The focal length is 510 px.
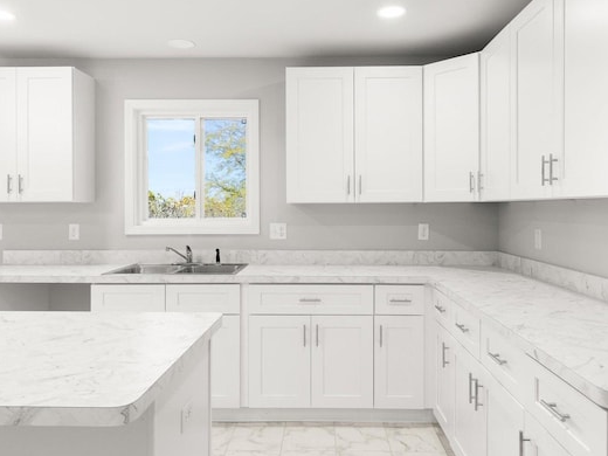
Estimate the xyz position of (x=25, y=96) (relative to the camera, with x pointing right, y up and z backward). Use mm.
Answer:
(-1872, 884, -3482)

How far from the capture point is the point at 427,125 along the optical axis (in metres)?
3.36

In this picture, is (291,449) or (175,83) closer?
(291,449)

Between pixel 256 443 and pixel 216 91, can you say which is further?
pixel 216 91

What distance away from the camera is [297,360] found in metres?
3.15

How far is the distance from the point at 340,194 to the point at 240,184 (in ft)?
2.85

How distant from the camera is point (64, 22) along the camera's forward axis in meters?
3.11

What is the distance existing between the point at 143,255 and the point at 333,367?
1.65m

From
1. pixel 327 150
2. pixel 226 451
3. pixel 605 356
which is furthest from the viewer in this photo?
pixel 327 150

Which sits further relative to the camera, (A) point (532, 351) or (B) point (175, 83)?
(B) point (175, 83)

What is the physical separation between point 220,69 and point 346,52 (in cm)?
93

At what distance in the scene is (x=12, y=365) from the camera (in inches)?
49.2

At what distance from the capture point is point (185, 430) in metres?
1.49

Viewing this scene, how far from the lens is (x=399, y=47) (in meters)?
3.51

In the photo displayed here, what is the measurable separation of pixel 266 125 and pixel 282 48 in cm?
56

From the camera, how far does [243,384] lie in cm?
319

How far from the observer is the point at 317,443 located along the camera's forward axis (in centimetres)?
292

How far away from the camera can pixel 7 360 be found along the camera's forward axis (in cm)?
129

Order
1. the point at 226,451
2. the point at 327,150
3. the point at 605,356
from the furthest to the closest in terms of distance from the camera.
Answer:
1. the point at 327,150
2. the point at 226,451
3. the point at 605,356

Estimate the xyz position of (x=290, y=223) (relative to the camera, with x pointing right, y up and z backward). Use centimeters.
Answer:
(-10, 3, -378)

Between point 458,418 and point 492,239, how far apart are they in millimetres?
1628

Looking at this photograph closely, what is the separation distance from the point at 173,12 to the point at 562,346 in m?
2.61

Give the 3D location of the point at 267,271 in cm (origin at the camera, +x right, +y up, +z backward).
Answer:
(-23, -28, -328)
